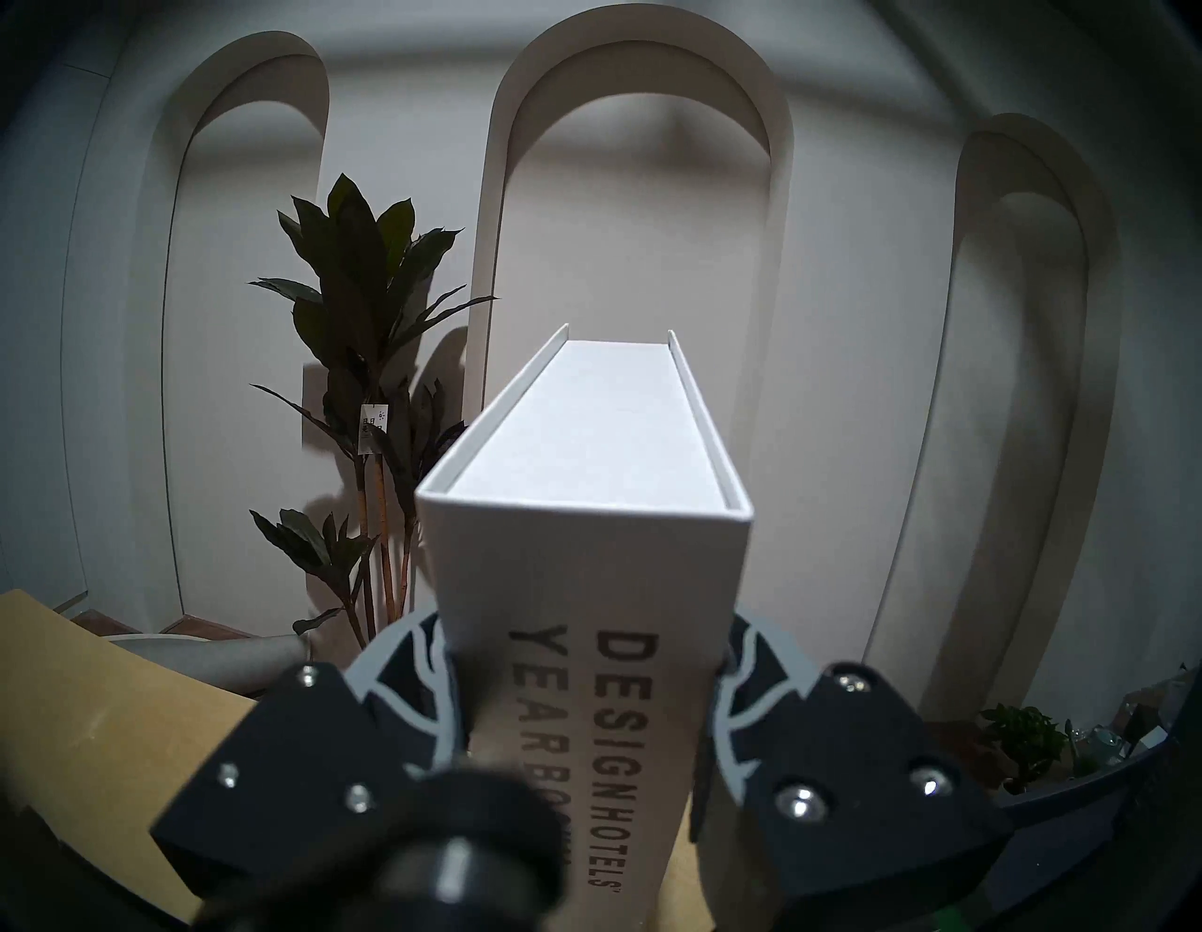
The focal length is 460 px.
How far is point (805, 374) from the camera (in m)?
1.179
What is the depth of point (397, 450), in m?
1.183
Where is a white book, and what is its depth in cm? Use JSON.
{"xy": [584, 521], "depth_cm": 7.4}
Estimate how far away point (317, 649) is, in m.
1.442
